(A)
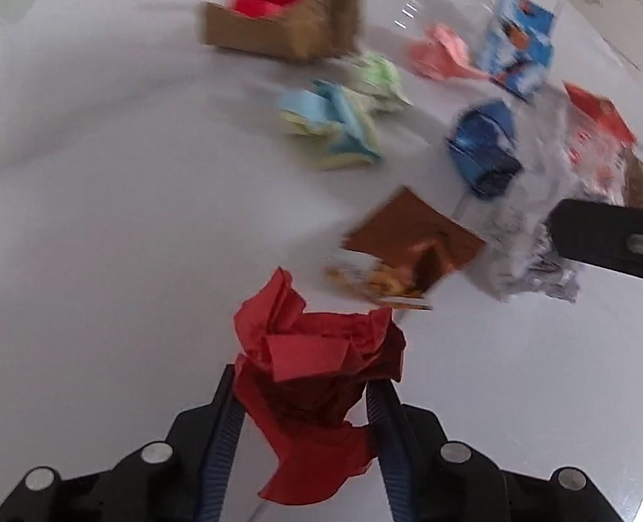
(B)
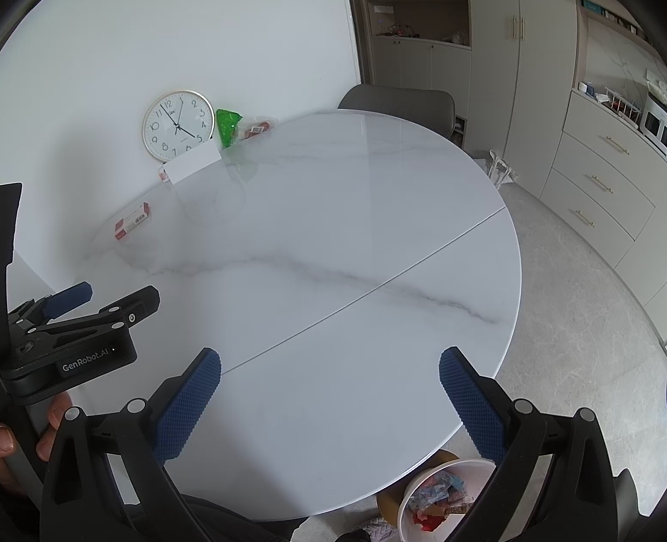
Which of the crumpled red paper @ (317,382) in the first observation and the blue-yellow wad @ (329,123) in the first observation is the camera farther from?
blue-yellow wad
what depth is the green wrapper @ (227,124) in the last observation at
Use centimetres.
75.9
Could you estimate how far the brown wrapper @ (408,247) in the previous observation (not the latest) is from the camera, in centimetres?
16.9
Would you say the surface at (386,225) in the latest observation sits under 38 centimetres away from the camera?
no
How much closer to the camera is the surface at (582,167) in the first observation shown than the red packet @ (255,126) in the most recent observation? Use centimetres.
65.7
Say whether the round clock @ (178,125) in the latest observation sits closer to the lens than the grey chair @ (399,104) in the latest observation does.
yes
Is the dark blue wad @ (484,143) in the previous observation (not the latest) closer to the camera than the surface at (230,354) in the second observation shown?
yes
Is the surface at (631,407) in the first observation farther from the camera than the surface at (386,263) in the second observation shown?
no
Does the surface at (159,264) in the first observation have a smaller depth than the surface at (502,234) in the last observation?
yes
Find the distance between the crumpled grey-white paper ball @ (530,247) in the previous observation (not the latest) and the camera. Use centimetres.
15.5
